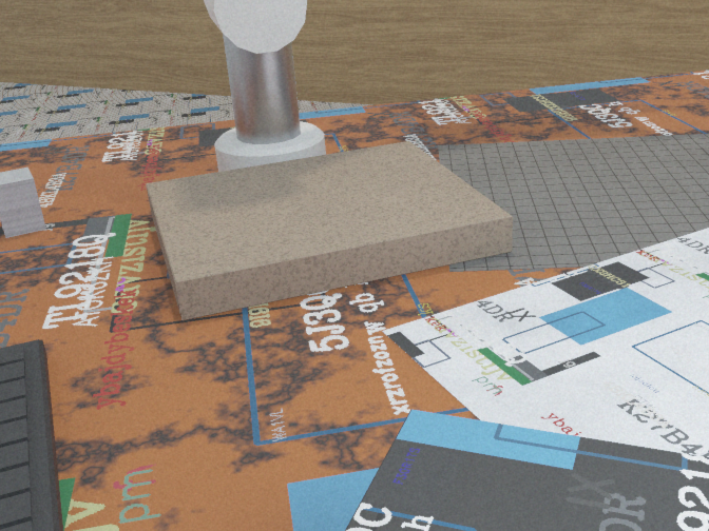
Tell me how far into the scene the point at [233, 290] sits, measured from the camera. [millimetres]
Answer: 514
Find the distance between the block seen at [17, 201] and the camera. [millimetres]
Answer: 649
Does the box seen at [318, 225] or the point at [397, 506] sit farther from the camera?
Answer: box seen at [318, 225]
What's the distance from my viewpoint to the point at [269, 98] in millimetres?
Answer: 697
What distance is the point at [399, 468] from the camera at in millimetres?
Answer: 270
